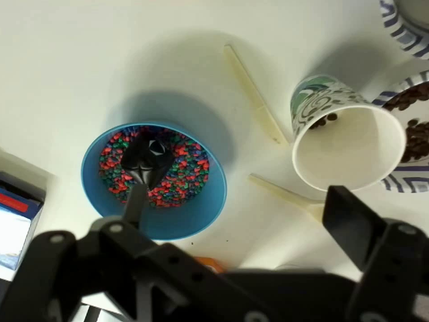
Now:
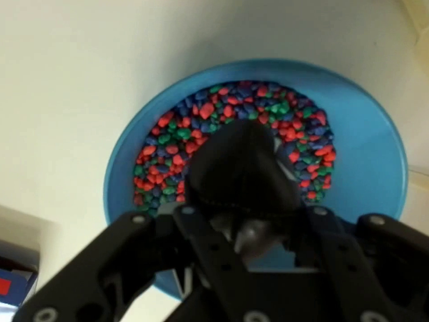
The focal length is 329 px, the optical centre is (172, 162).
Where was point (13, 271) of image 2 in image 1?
[29, 199]
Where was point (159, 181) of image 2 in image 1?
[112, 165]
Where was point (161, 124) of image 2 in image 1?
[115, 138]
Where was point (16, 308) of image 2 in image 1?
[30, 221]
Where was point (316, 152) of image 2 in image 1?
[198, 162]
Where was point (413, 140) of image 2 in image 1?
[257, 162]
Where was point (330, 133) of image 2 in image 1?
[204, 153]
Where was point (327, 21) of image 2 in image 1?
[209, 95]
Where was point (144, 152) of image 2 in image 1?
[105, 150]
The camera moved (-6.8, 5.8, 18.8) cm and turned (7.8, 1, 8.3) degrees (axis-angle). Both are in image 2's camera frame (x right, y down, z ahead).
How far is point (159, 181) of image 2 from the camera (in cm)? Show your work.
In image 1: (112, 165)
Lens distortion: small
Corrected for the turn = (112, 165) rotated by (-7.8, -1, -8.3) degrees = (110, 219)
Disparity in x = 110 - 159 = -49 px
Pixels from centre = 110 - 172 = -62 px
Depth = (focal length · move right - pixels from centre · move ahead) / disparity = (329 · (-6.8) - (-62) · 18.8) / (-49) = (-2237.2 - (-1165.6)) / (-49) = -1071.6 / (-49) = 21.9 cm
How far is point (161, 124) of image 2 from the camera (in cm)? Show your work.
In image 1: (115, 138)
Lens distortion: small
Corrected for the turn = (115, 138) rotated by (-7.8, -1, -8.3) degrees = (109, 192)
Disparity in y = 192 - 124 = 68 px
Pixels from centre = 192 - 162 = 30 px
Depth = (focal length · move down - pixels from centre · move ahead) / disparity = (329 · 5.8 - 30 · 18.8) / 68 = (1908.2 - 564) / 68 = 1344.2 / 68 = 19.8 cm
